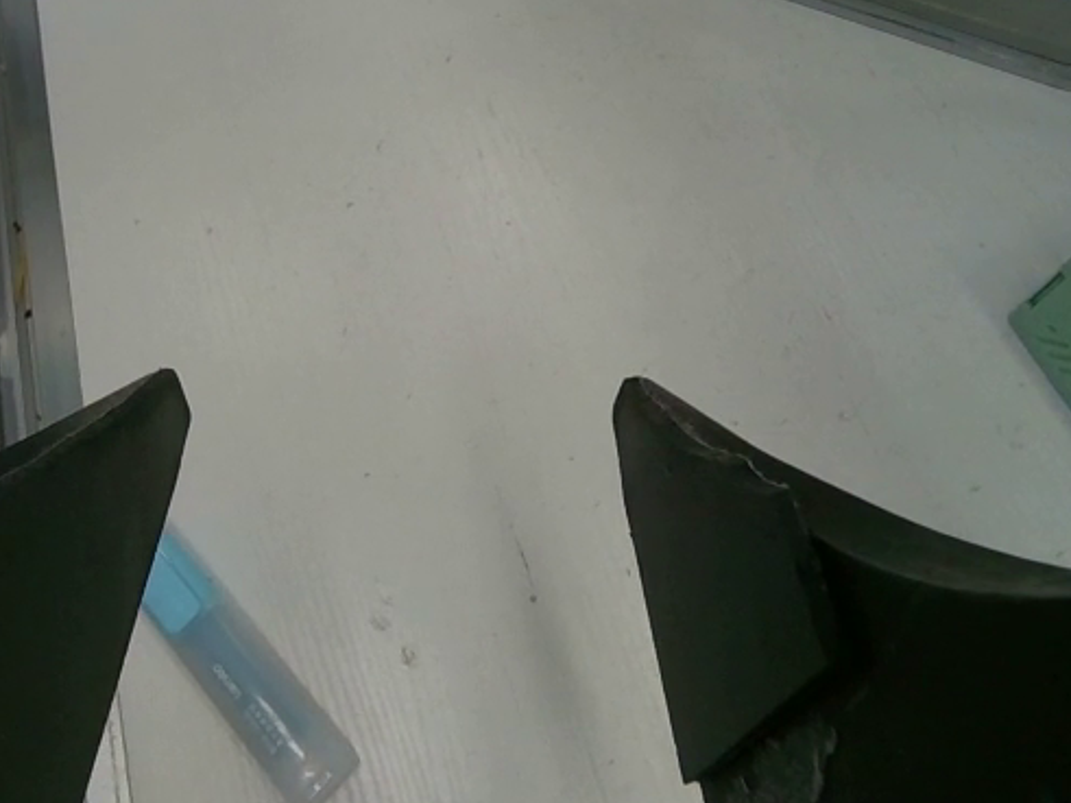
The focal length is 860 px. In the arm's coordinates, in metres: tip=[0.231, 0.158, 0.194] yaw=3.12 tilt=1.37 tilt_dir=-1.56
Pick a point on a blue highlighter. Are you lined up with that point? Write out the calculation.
Blue highlighter: pixel (262, 699)
Spot straight below the gripper: (481, 575)
Offset right in the picture ≈ -0.076 m
Offset up in the picture ≈ -0.042 m
Picture right, in the arm's axes = (cos(yaw), sin(yaw)) = (cos(3.12), sin(3.12)) = (-1.000, 0.022)
Picture up, in the arm's axes = (-sin(yaw), cos(yaw)) = (-0.022, -1.000)
Move = offset right × picture right + offset up × picture up = -0.076 × (-1.000, 0.022) + (-0.042) × (-0.022, -1.000) = (0.077, 0.040) m
Goal = tip + move = (0.231, 0.158) + (0.077, 0.040) = (0.308, 0.198) m
Length of the move = √(0.077² + 0.040²) = 0.087 m
Lined up (within 0.02 m)? 0.087 ≥ 0.02, so no
